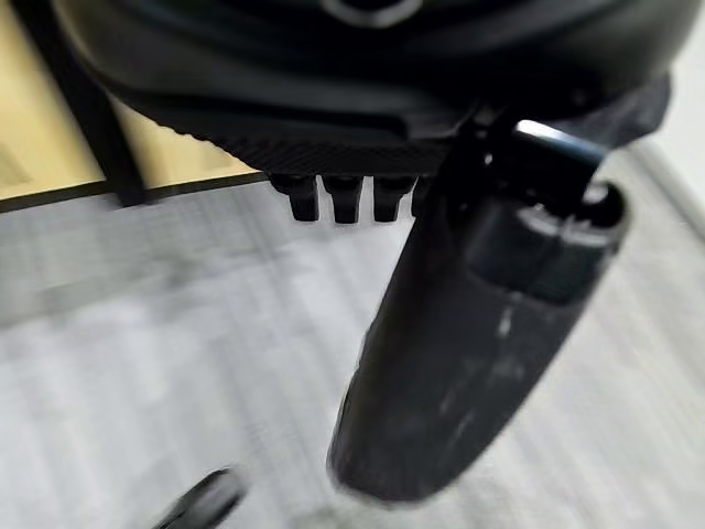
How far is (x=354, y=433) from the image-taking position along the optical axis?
70 mm

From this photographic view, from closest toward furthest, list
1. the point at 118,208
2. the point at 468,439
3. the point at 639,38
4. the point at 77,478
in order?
the point at 639,38
the point at 468,439
the point at 77,478
the point at 118,208

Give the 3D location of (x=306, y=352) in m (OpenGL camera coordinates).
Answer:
(-0.129, -0.157, -0.703)

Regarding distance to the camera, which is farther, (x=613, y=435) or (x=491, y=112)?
(x=613, y=435)

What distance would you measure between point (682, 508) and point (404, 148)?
4.413 ft

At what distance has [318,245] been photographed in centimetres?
82.5

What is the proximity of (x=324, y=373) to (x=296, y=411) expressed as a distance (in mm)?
90

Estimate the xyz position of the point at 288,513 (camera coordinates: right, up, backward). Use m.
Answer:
(-0.138, -0.405, -0.579)

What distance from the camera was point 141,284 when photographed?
0.645 metres

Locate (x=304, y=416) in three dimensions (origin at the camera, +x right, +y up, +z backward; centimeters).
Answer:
(-12.3, -26.8, -64.9)

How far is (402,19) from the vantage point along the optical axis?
0.041 meters

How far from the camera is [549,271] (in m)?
0.044

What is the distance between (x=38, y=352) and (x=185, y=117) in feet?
2.400

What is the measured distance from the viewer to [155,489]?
53.7 centimetres

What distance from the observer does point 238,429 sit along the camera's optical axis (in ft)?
1.984

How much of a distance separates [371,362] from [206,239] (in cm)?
75.5

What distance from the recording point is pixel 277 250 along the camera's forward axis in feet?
2.545

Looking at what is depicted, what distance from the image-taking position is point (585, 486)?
79.7cm

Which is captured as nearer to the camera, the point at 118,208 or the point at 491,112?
the point at 491,112

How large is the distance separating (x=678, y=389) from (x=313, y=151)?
1.469 m

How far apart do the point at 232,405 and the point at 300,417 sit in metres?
0.126

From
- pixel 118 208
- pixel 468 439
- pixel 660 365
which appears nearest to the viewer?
pixel 468 439

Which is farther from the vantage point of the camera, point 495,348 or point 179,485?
point 179,485
